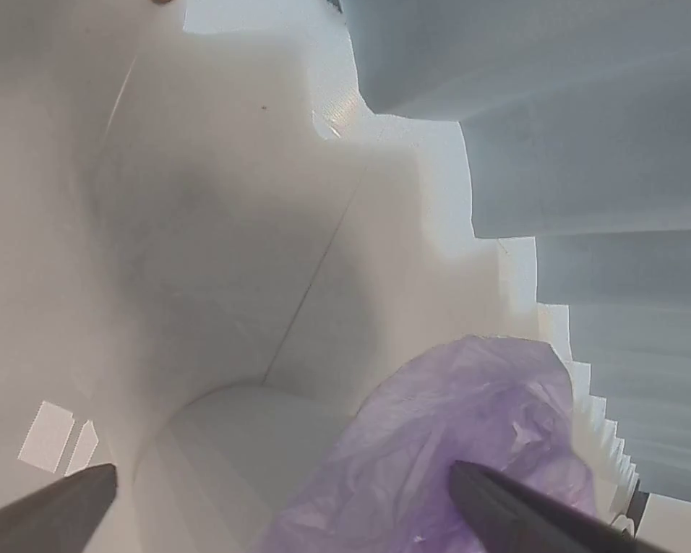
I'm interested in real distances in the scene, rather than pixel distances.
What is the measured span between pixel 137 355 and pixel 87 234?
98 mm

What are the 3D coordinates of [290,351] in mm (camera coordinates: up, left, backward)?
(-68, 49, -331)

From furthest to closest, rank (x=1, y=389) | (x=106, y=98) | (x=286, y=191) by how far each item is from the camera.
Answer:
(x=286, y=191) > (x=106, y=98) > (x=1, y=389)

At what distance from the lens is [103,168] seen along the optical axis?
0.772ft

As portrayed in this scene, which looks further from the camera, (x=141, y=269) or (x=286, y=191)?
(x=286, y=191)

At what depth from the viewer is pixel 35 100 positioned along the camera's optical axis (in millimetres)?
201

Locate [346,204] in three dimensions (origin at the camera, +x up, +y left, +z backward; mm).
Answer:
(71, -2, -375)

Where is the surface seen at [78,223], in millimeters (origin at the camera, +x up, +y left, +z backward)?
(40, 188, -224)

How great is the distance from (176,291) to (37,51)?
0.223m

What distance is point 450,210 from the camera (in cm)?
48.2

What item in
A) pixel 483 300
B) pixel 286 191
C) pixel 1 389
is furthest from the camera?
pixel 483 300

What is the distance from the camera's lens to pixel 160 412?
256mm

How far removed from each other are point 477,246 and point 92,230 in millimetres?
464

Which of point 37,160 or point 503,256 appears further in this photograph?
point 503,256

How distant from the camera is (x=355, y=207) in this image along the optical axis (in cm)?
38.1

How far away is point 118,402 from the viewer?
0.237m

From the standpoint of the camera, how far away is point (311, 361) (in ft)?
1.130

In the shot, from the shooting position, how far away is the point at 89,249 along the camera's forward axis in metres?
0.229

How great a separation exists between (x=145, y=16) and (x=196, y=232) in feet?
0.645

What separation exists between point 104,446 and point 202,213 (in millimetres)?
199

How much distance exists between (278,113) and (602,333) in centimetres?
62.4

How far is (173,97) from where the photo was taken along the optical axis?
26.8cm

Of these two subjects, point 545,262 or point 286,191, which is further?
point 545,262
